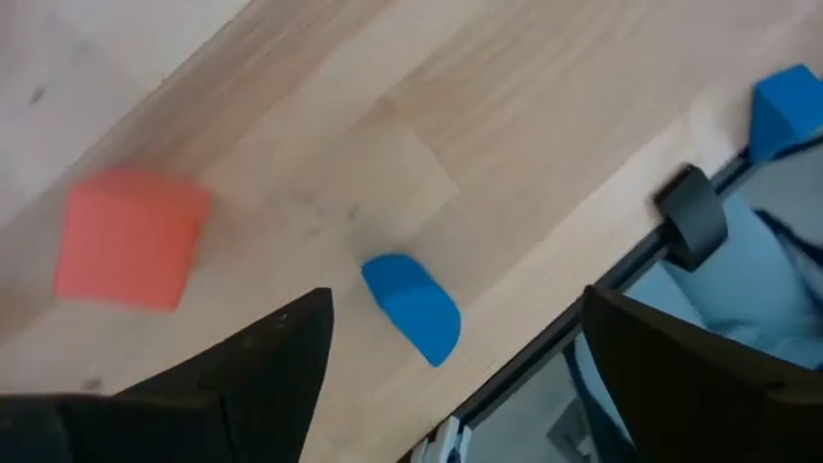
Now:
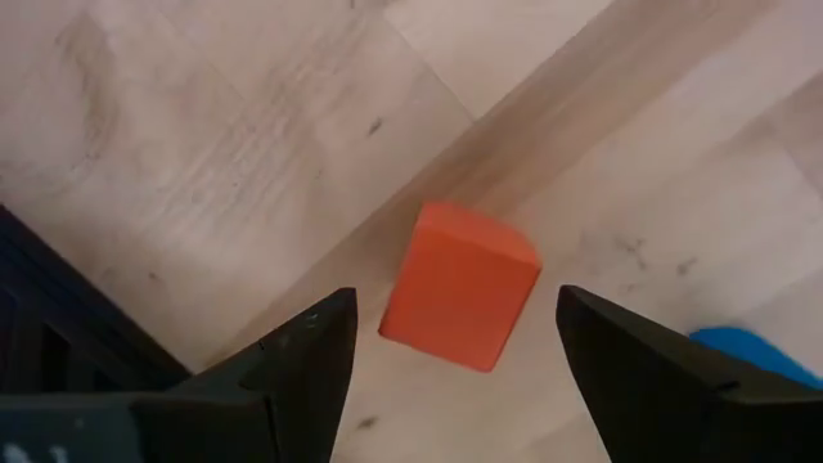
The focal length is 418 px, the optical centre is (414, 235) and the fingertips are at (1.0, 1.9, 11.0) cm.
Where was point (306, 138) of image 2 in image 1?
out of view
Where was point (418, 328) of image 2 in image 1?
[92, 281]
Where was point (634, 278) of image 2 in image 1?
[315, 223]
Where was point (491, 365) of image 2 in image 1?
[175, 303]
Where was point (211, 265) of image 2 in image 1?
out of view
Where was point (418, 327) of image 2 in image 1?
[91, 279]
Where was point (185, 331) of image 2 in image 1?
out of view
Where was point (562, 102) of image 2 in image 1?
[219, 85]
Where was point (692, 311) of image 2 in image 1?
[364, 245]
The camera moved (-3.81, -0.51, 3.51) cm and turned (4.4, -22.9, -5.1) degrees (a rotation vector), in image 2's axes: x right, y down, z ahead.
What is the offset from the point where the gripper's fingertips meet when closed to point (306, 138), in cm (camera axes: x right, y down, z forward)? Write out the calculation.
Match in image 1: out of view, so can't triangulate
Estimated depth ≈ 11.7 cm
Right of the camera = (x - centre x) × depth / focal length = (306 - 414) × 11.7 / 418 = -3.0 cm
Down from the camera = (y - centre y) × depth / focal length = (138 - 235) × 11.7 / 418 = -2.7 cm
From the fingertips = (right, down, depth) - fingertips = (-3.0, -2.7, 11.7) - (1.0, 1.9, 11.0) = (-4.0, -4.6, 0.7) cm
Between the fingers? no
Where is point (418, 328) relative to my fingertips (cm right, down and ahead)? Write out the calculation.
Match in image 1: (92, 281)
Lens distortion: small
Corrected for the turn = (92, 281) rotated by (-4.4, 22.9, 5.1) degrees = (299, 285)
Shift in x = 299 - 418 = -119 px
Pixels from centre = 299 - 414 = -115 px
Depth = (focal length × move right - pixels from centre × move ahead) / shift = (418 × (-3.81) - (-115) × 3.51) / (-119) = (-1592.58 - (-403.65)) / (-119) = -1188.93 / (-119) = 10.0 cm
Right of the camera = (x - centre x) × depth / focal length = (418 - 414) × 10.0 / 418 = 0.1 cm
Down from the camera = (y - centre y) × depth / focal length = (328 - 235) × 10.0 / 418 = 2.2 cm
From the fingertips = (right, down, depth) - fingertips = (0.1, 2.2, 10.0) - (1.0, 1.9, 11.0) = (-0.9, 0.3, -1.0) cm
Between the fingers? yes
